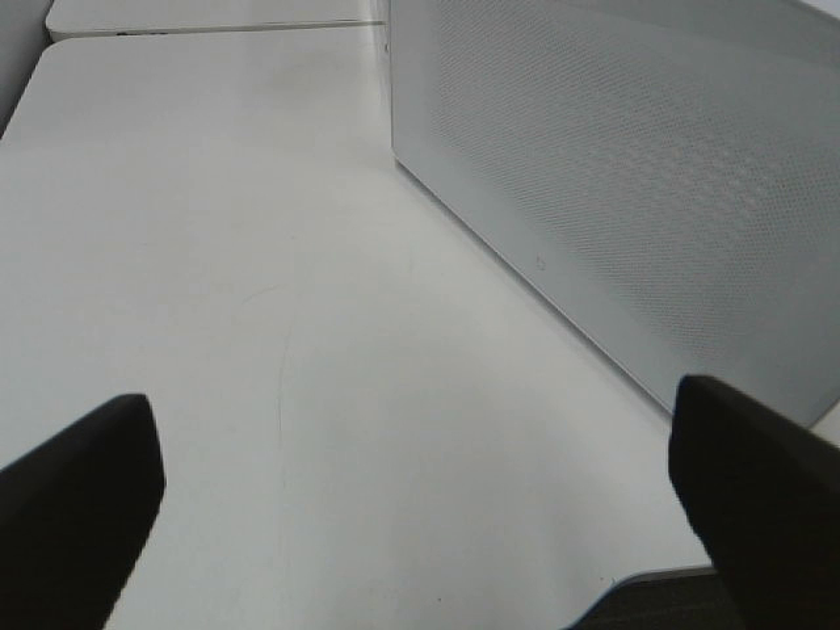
The white microwave seen at <639, 150>: how far in front of the fingers, along the direction the hand points? -> 8.6 inches
what sideways move puts the gripper in line with the white microwave seen at <639, 150>? -> right: 4.4 inches
In the wrist-mounted camera's picture, how far above or below the tool's aim does the white microwave seen at <639, 150> appear? -> up: 0.9 inches
